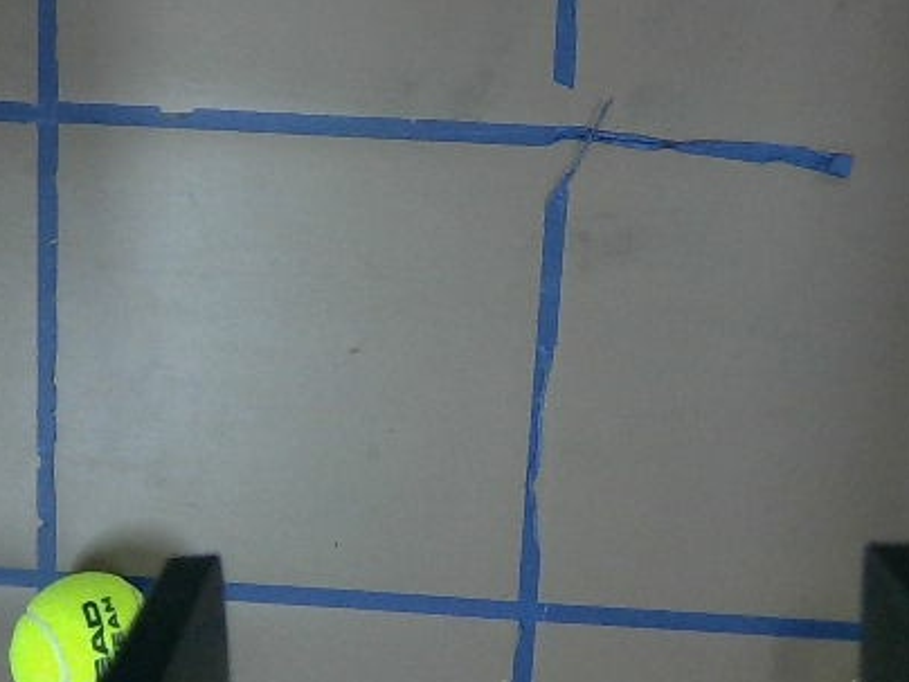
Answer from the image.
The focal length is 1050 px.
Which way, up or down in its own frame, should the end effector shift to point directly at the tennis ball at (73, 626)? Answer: down
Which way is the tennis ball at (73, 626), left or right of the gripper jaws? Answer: left
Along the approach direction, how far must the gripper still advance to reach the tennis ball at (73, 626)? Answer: 29.3 centimetres
